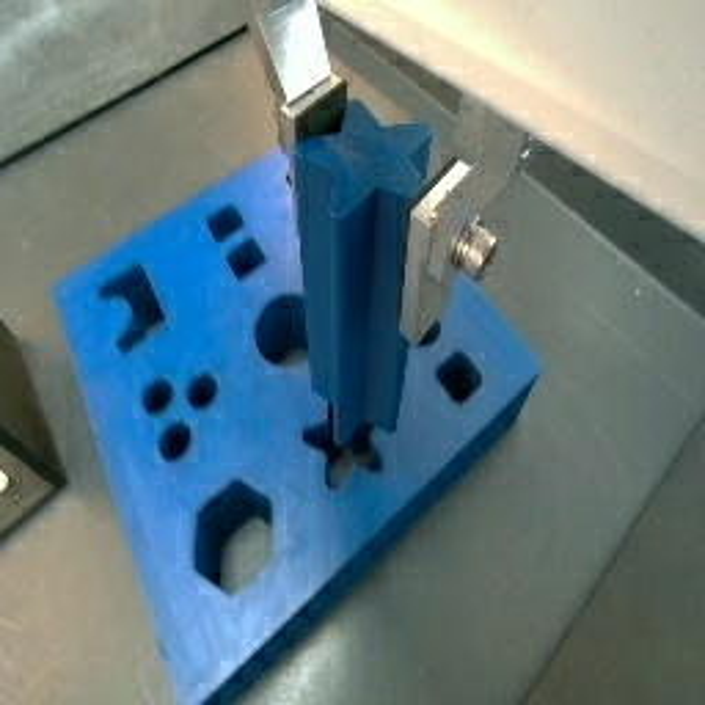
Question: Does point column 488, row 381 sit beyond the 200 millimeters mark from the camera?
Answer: Yep.

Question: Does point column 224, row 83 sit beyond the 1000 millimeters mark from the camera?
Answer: Nope.

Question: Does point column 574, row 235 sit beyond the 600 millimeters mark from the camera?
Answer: Nope.

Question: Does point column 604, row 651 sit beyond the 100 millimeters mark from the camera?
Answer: Yep.

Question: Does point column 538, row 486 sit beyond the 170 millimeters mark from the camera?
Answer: Yep.

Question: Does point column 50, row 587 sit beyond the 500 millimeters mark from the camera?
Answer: Nope.

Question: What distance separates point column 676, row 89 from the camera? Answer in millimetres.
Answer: 62 millimeters.

